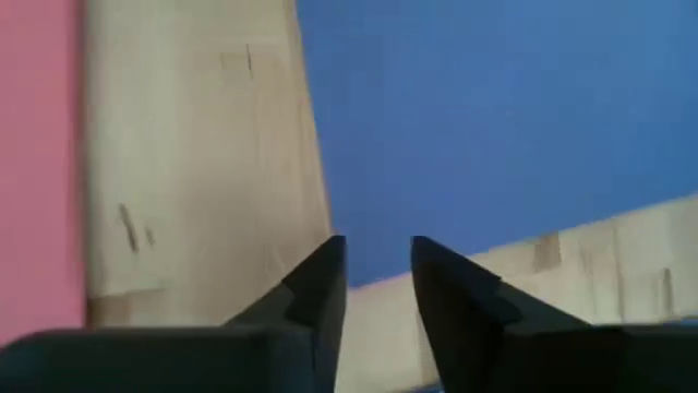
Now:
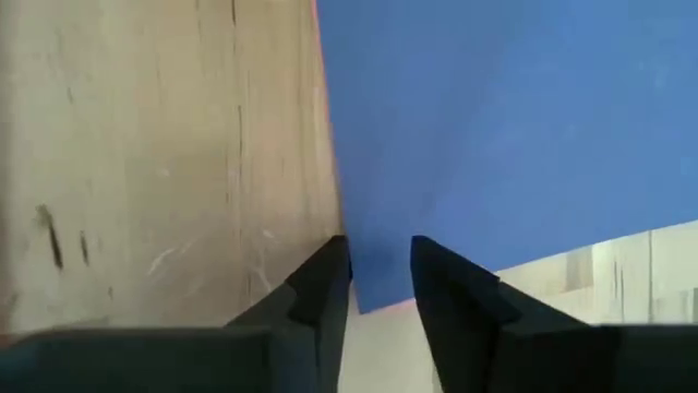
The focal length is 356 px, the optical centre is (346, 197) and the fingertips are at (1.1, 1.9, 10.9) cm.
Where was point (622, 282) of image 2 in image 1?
[590, 264]
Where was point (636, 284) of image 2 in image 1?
[604, 265]
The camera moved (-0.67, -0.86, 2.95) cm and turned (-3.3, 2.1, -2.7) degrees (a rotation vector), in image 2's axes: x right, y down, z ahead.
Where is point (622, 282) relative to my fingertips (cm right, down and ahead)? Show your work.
Same point in image 1: (590, 264)
Lens distortion: small
With the camera's turn undone = (590, 264) rotated by (3.3, -2.1, 2.7) degrees = (566, 252)
Parallax in x = 566 - 622 = -56 px
Pixels from centre = 566 - 346 = 220 px
Depth = (focal length × move right - pixels from centre × move ahead) / parallax = (356 × (-0.67) - 220 × 2.95) / (-56) = (-238.52 - 649) / (-56) = -887.52 / (-56) = 15.8 cm
Right of the camera ≈ 12.4 cm
Down from the camera ≈ 3.8 cm
From the fingertips = (right, down, depth) - fingertips = (12.4, 3.8, 15.8) - (1.1, 1.9, 10.9) = (11.3, 1.9, 4.9) cm
Would closing now pinch that exact spot? no
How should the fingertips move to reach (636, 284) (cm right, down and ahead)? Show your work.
Same point in image 1: (604, 265)
Lens distortion: small
With the camera's turn undone = (604, 265) rotated by (3.3, -2.1, 2.7) degrees = (579, 254)
Parallax in x = 579 - 636 = -57 px
Pixels from centre = 579 - 346 = 233 px
Depth = (focal length × move right - pixels from centre × move ahead) / parallax = (356 × (-0.67) - 233 × 2.95) / (-57) = (-238.52 - 687.35) / (-57) = -925.87 / (-57) = 16.2 cm
Right of the camera ≈ 13.4 cm
Down from the camera ≈ 4.0 cm
From the fingertips = (right, down, depth) - fingertips = (13.4, 4.0, 16.2) - (1.1, 1.9, 10.9) = (12.3, 2.1, 5.3) cm
Would closing now pinch that exact spot? no
